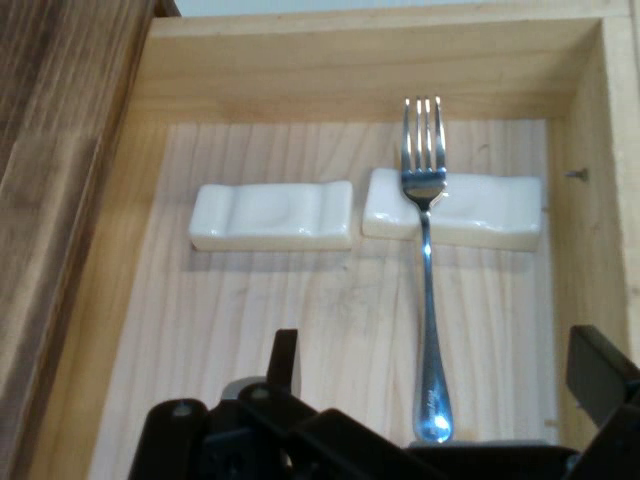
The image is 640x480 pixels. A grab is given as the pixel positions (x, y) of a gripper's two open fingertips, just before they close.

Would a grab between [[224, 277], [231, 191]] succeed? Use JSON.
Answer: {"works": false, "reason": "blocked"}

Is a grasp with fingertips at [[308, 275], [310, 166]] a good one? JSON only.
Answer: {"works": true}

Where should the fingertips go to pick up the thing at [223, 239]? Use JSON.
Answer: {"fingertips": [[271, 266], [279, 177]]}

